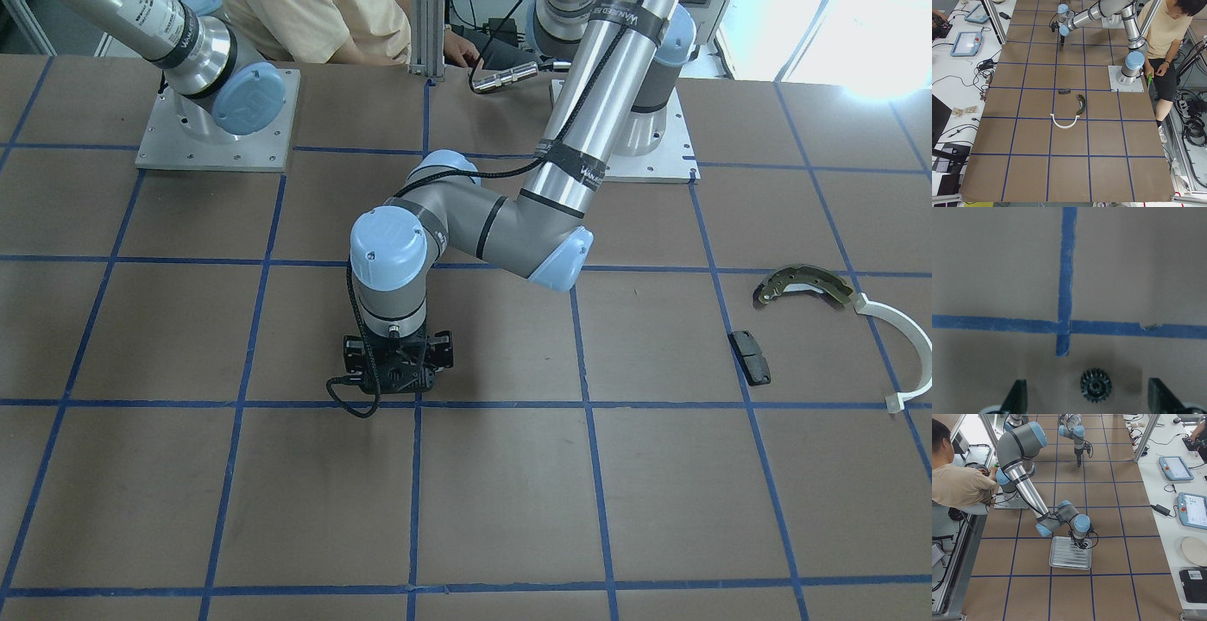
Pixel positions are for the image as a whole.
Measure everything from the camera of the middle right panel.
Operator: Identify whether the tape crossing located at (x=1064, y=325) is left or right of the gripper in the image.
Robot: Confirmed: left.
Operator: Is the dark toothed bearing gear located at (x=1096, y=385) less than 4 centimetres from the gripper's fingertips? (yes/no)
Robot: yes
